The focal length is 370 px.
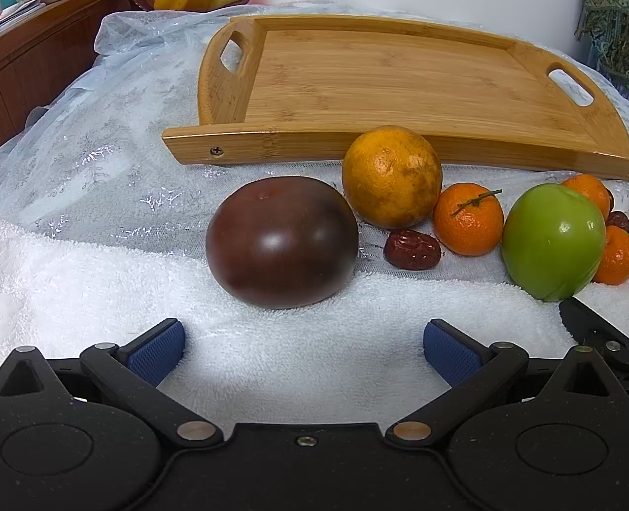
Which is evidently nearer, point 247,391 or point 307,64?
point 247,391

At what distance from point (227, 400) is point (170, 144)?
149mm

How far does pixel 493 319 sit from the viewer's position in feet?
0.510

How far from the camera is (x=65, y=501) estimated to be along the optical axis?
0.036 metres

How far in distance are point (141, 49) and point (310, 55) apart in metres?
0.226

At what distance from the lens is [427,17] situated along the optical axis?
22.69 inches

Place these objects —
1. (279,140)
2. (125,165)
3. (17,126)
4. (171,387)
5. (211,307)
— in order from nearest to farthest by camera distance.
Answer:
1. (171,387)
2. (211,307)
3. (279,140)
4. (125,165)
5. (17,126)

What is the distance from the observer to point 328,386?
5.39 inches

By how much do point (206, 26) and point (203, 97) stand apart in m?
0.263

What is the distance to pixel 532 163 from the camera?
21.6cm

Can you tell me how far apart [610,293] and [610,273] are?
0.012 m

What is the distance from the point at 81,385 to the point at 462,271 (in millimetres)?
176

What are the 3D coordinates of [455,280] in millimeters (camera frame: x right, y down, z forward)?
(69, 13, 170)

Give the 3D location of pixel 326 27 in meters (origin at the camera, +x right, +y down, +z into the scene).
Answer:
(0.015, -0.260, 0.362)

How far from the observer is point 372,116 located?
0.799 feet

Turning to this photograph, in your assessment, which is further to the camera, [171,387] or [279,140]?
[279,140]

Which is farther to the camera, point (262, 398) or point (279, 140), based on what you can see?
point (279, 140)

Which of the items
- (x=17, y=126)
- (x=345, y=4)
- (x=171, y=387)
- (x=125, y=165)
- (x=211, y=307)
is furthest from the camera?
(x=345, y=4)

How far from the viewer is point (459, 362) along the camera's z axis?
0.362 ft

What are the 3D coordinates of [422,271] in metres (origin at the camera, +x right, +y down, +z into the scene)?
(0.055, 0.009, 0.181)

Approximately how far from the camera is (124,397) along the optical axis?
0.069 m

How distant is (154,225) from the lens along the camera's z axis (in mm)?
189

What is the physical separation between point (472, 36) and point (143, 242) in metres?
0.430
